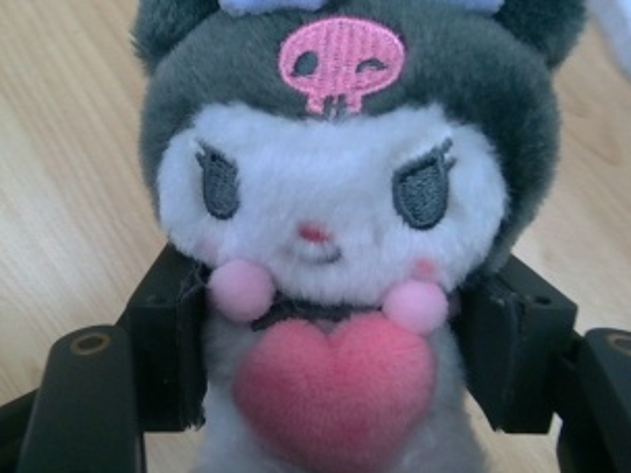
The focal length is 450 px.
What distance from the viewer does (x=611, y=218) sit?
21.0 cm

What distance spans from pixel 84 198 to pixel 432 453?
20.4 cm

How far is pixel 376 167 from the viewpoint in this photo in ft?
0.204

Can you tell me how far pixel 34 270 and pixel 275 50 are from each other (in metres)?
0.206

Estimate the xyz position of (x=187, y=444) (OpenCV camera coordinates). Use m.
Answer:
(-0.060, 0.097, 0.206)

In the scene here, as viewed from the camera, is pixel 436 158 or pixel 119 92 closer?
pixel 436 158

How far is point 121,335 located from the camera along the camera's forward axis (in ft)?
0.219

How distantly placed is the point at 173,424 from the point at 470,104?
0.065 m

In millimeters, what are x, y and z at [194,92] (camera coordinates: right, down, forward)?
(-17, -21, 63)

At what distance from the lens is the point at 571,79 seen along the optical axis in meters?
0.215

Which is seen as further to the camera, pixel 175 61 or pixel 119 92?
pixel 119 92

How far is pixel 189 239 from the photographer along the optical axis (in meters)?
0.071

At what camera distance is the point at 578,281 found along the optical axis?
208 millimetres

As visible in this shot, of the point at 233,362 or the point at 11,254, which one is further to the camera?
the point at 11,254

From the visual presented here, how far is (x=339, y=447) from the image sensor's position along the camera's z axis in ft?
0.199

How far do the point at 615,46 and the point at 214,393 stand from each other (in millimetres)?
236

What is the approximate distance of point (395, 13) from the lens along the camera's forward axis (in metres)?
0.061

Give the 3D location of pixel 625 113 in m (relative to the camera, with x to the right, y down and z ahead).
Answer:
(0.141, -0.056, 0.213)

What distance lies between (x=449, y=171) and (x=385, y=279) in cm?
1.8

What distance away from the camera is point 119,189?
21.5 centimetres

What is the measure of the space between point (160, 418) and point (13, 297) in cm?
18.8
